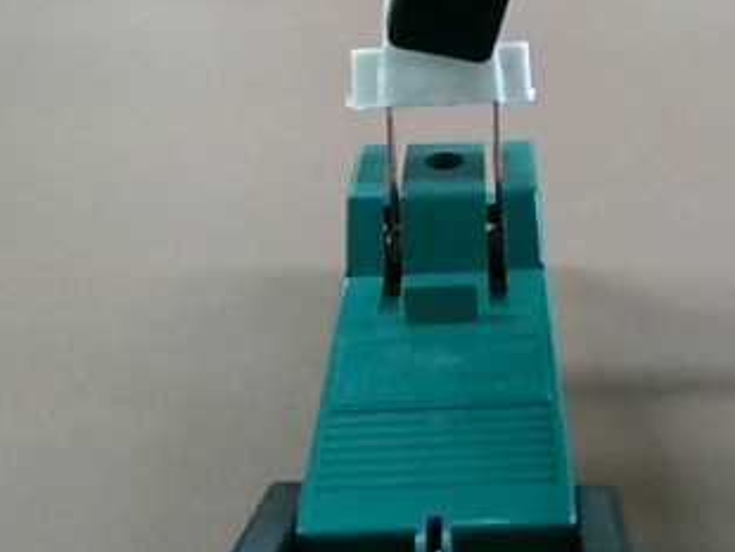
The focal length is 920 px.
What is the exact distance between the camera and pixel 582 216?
0.27 meters

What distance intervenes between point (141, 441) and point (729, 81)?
27.2 cm

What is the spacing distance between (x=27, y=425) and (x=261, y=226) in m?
0.09

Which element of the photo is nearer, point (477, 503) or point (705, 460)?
point (477, 503)

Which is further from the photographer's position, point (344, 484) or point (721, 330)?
point (721, 330)

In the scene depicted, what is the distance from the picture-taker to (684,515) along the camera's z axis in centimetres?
17.2

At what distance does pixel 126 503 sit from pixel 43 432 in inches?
1.29

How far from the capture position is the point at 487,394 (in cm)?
16.1

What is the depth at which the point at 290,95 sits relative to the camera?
0.37 m

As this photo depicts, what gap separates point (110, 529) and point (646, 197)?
7.04 inches

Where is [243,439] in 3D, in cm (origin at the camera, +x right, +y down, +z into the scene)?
(-2.6, 3.5, 20.5)

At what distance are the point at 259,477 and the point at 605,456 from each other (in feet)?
0.23

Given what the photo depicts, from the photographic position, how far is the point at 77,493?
0.642ft

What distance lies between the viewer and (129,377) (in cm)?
22.7

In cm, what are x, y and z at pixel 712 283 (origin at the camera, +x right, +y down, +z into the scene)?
(9.2, 0.2, 23.6)

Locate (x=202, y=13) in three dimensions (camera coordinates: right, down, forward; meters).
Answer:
(-0.082, -0.134, 0.479)

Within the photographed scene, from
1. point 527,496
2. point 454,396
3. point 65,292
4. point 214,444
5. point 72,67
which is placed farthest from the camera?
point 72,67

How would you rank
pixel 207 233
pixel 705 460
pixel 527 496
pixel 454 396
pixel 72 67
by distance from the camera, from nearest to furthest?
pixel 527 496 < pixel 454 396 < pixel 705 460 < pixel 207 233 < pixel 72 67

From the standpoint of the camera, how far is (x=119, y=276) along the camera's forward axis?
0.27 m

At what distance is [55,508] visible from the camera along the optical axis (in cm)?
19.3

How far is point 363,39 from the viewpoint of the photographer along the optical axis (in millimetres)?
428

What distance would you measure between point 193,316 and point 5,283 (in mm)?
58

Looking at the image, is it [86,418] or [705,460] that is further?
[86,418]
